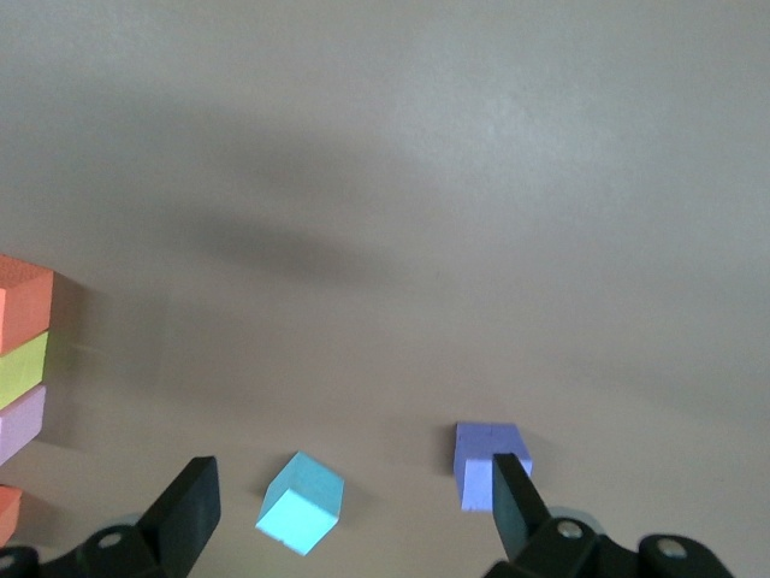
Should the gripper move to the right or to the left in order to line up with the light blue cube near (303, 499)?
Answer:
Left
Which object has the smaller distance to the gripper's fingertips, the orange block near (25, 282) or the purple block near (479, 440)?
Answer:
The purple block
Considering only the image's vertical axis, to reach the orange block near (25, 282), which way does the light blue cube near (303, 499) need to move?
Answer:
Up
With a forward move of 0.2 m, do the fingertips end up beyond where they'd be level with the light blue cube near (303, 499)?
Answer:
No
